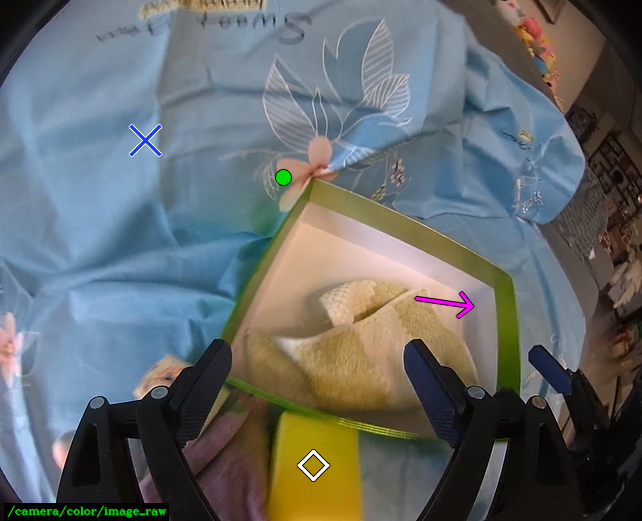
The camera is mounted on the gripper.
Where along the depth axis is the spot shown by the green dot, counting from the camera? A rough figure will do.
21cm
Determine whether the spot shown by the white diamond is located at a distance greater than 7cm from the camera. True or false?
true
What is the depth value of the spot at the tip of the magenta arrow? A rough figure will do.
29cm
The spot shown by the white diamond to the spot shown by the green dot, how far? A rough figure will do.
23cm
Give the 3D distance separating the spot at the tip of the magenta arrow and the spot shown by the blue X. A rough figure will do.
39cm
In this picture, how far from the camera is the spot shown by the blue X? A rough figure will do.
13cm
